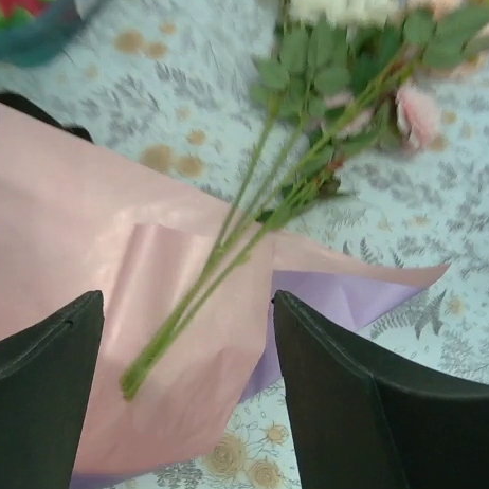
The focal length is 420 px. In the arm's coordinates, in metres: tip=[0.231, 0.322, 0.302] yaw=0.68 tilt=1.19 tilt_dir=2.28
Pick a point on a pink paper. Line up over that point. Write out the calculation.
Pink paper: at (55, 218)
Spot straight below the gripper: (213, 354)
Error right in the picture ≈ -0.176 m
Error up in the picture ≈ 0.150 m
Picture right, in the arm's axes = (cos(yaw), sin(yaw)) = (cos(0.68), sin(0.68)) = (0.778, 0.629)
Picture up, in the arm's axes = (-sin(yaw), cos(yaw)) = (-0.629, 0.778)
Move = error right · picture right + error up · picture up = -0.176 · (0.778, 0.629) + 0.150 · (-0.629, 0.778) = (-0.231, 0.006) m
Target = tip + move = (0.231, 0.322) + (-0.231, 0.006) = (0.000, 0.328) m
Distance to move = √((-0.231)² + 0.006²) = 0.231 m
Lined up to begin with (within 0.02 m)? 0.231 ≥ 0.02, so no
